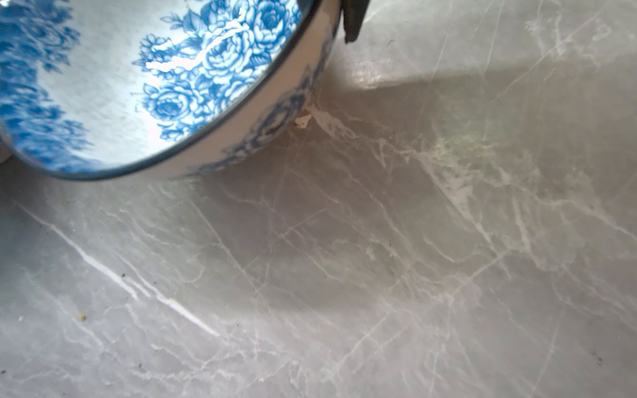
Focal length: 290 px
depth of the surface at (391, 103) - 0.122 metres
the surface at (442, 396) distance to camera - 0.103 metres
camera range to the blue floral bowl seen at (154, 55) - 0.123 metres
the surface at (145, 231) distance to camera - 0.135 metres
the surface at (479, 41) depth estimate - 0.119 metres
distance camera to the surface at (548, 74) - 0.112 metres
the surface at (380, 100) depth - 0.123 metres
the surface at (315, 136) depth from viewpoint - 0.126 metres
